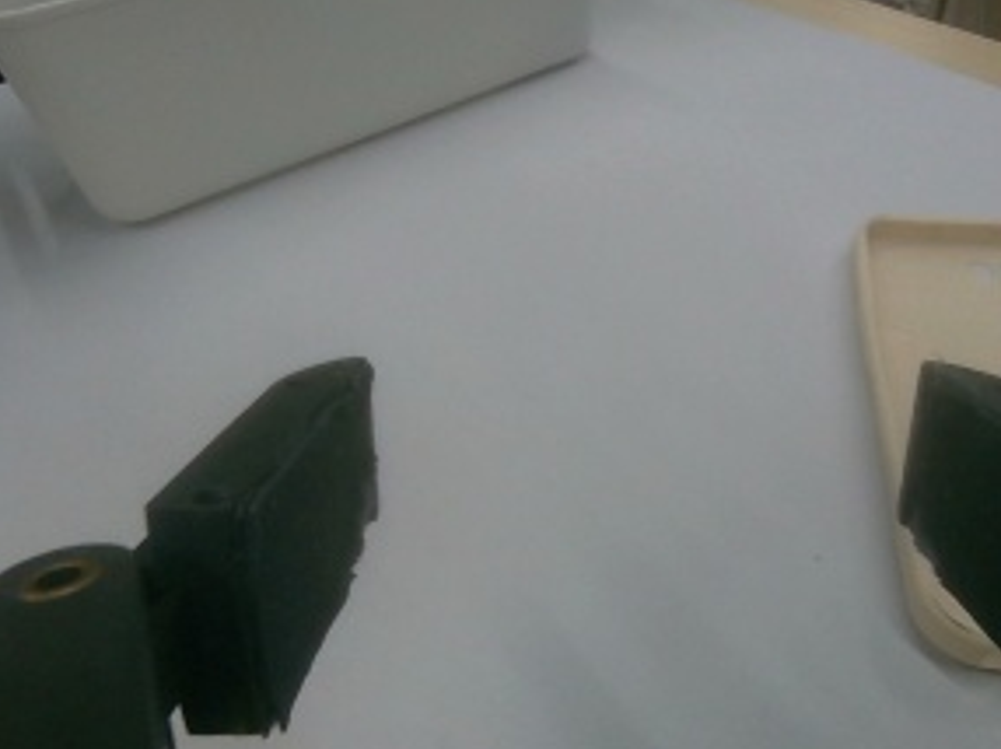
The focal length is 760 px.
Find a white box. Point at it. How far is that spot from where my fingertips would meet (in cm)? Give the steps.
Where the fingertips would meet: at (629, 397), depth ~ 11.2 cm
White box: at (208, 54), depth ~ 30.3 cm
Ahead = object depth - fingertip depth = 30.3 - 11.2 = 19.1 cm
Right of the fingertips ~ -15.3 cm
Down from the fingertips ~ -12.6 cm
Straight-line distance = sqrt(ahead**2 + right**2 + down**2) = sqrt(19.1**2 + (-15.3)**2 + (-12.6)**2) = 27.5 cm
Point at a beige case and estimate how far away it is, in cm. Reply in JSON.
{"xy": [988, 295], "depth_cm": 26.2}
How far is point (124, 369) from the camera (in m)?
0.266
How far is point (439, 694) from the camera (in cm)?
18.1
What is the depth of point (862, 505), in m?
0.208
